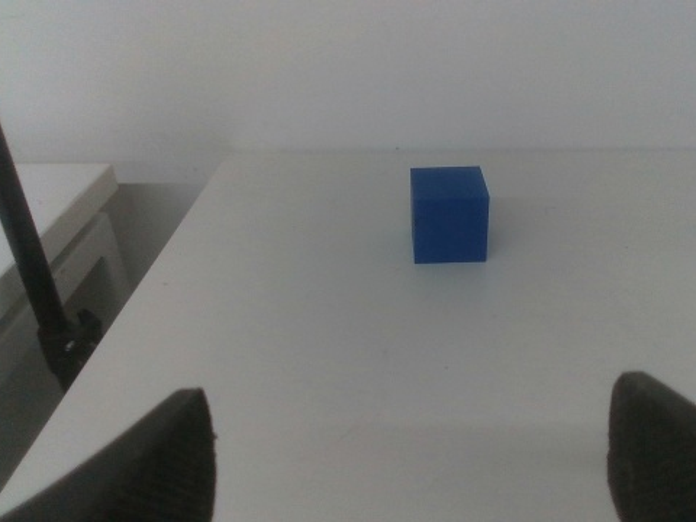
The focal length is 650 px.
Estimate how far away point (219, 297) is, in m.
0.432
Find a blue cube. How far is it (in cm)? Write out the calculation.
Pixel: (450, 215)
Endpoints: (449, 166), (452, 261)
Apparent size = √((452 - 449)² + (261 - 166)²) = 95 px
Real size ≈ 6.6 cm
Distance = focal length · real size / apparent size = 650 · 6.6 / 95 = 45.2 cm
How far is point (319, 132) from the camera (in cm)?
63.2
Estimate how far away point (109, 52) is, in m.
0.608
